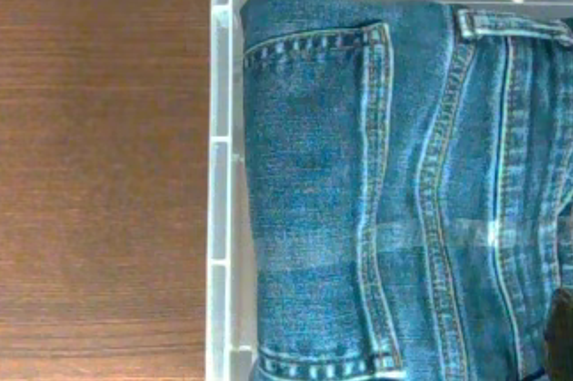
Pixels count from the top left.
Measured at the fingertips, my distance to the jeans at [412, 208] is 7 in.
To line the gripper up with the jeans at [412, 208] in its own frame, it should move 3 in right and 3 in down.
